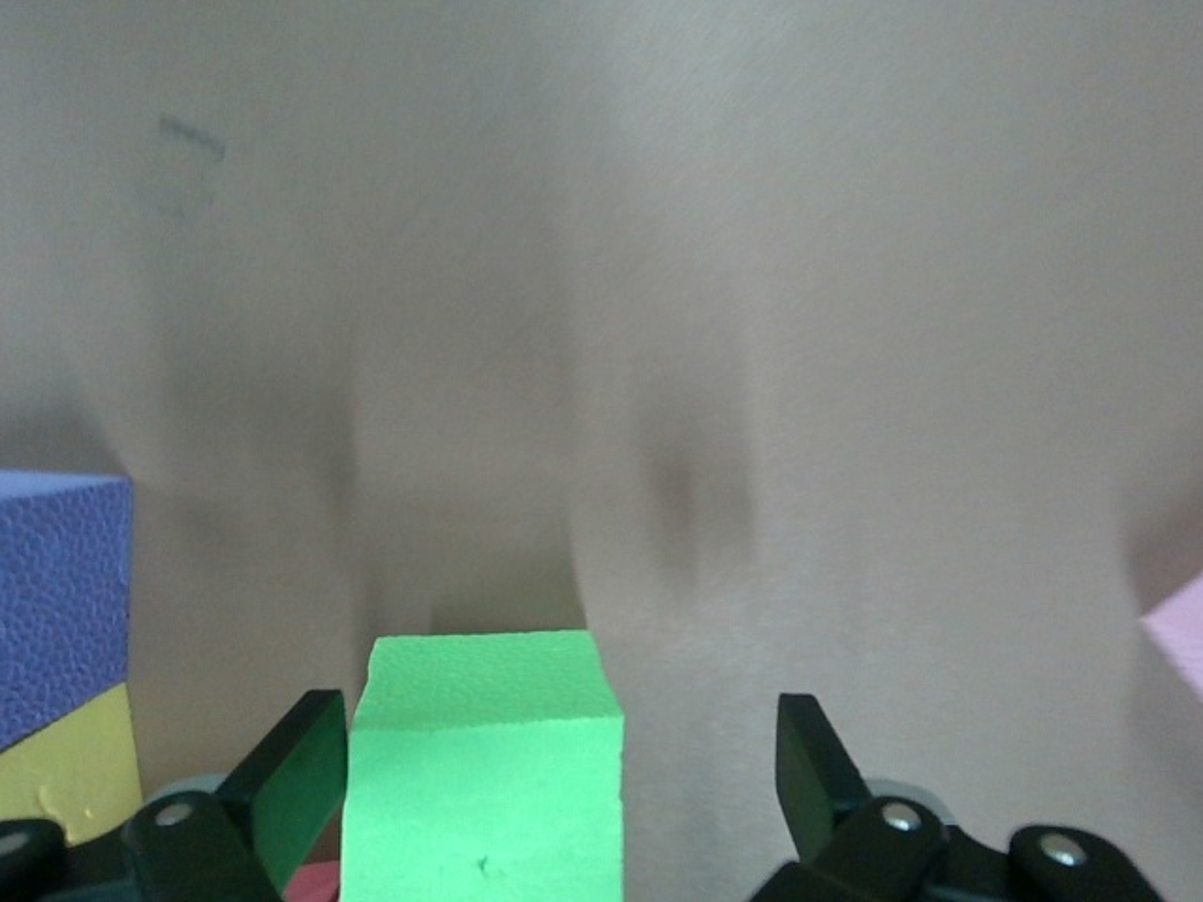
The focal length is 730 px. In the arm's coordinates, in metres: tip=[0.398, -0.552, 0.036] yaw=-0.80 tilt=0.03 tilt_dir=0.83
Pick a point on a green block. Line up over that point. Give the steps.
Green block: pixel (485, 762)
Where the gripper would land: (561, 734)
Gap right in the image ≈ -0.014 m
Gap up in the image ≈ 0.001 m
Image right, in the arm's axes = (cos(yaw), sin(yaw)) = (cos(-0.80), sin(-0.80)) = (0.697, -0.717)
Image up, in the arm's axes = (-sin(yaw), cos(yaw)) = (0.717, 0.697)
Move = gap right · image right + gap up · image up = -0.014 · (0.697, -0.717) + 0.001 · (0.717, 0.697) = (-0.009, 0.011) m
Target = tip + move = (0.398, -0.552) + (-0.009, 0.011) = (0.389, -0.541) m
Distance to move = √((-0.009)² + 0.011²) = 0.014 m
Lined up to begin with (within 0.02 m)? 0.014 < 0.02, so yes
